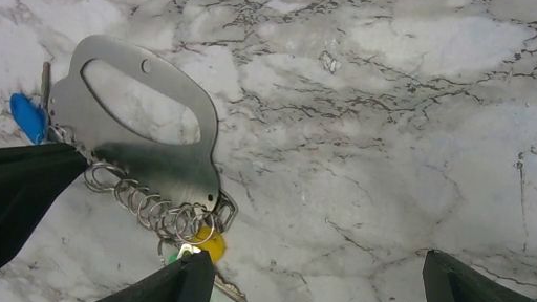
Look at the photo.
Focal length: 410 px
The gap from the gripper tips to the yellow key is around 0.12 m.
